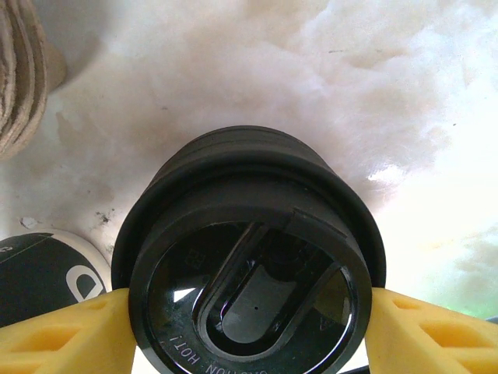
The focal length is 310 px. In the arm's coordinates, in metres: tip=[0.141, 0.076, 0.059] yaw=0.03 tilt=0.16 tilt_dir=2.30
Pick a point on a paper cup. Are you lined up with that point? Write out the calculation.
Paper cup: at (39, 273)
Spot straight below the gripper: (251, 306)
Offset right in the picture ~ -0.088 m
Offset up in the picture ~ -0.007 m (as if seen from straight overhead; perspective puts the point's pixel above the landing spot)
Picture right, in the arm's axes = (cos(yaw), sin(yaw)) = (cos(0.03), sin(0.03)) = (1.000, 0.030)
Picture up, in the arm's axes = (-sin(yaw), cos(yaw)) = (-0.030, 1.000)
Move = offset right * picture right + offset up * picture up = -0.088 * (1.000, 0.030) + (-0.007) * (-0.030, 1.000) = (-0.088, -0.010) m
New position = tip + move = (0.141, 0.076) + (-0.088, -0.010) = (0.053, 0.066) m
Distance to move = sqrt((-0.088)**2 + (-0.010)**2) = 0.089 m
Lined up (within 0.02 m)? 0.089 >= 0.02, so no
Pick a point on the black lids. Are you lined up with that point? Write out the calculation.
Black lids: at (249, 234)
Spot straight below the gripper: (251, 306)
Offset right in the picture ~ 0.001 m
Offset up in the picture ~ 0.028 m
Picture right, in the arm's axes = (cos(yaw), sin(yaw)) = (cos(0.03), sin(0.03)) = (1.000, 0.030)
Picture up, in the arm's axes = (-sin(yaw), cos(yaw)) = (-0.030, 1.000)
Move = offset right * picture right + offset up * picture up = 0.001 * (1.000, 0.030) + 0.028 * (-0.030, 1.000) = (0.000, 0.028) m
New position = tip + move = (0.141, 0.076) + (0.000, 0.028) = (0.141, 0.104) m
Distance to move = sqrt(0.000**2 + 0.028**2) = 0.028 m
Lined up (within 0.02 m)? 0.028 >= 0.02, so no
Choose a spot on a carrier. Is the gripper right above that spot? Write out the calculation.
Carrier: at (20, 69)
Spot straight below the gripper: (251, 306)
Offset right in the picture ~ -0.061 m
Offset up in the picture ~ 0.068 m
Picture right, in the arm's axes = (cos(yaw), sin(yaw)) = (cos(0.03), sin(0.03)) = (1.000, 0.030)
Picture up, in the arm's axes = (-sin(yaw), cos(yaw)) = (-0.030, 1.000)
Move = offset right * picture right + offset up * picture up = -0.061 * (1.000, 0.030) + 0.068 * (-0.030, 1.000) = (-0.063, 0.066) m
New position = tip + move = (0.141, 0.076) + (-0.063, 0.066) = (0.078, 0.142) m
Distance to move = sqrt((-0.063)**2 + 0.066**2) = 0.091 m
Lined up (within 0.02 m)? 0.091 >= 0.02, so no
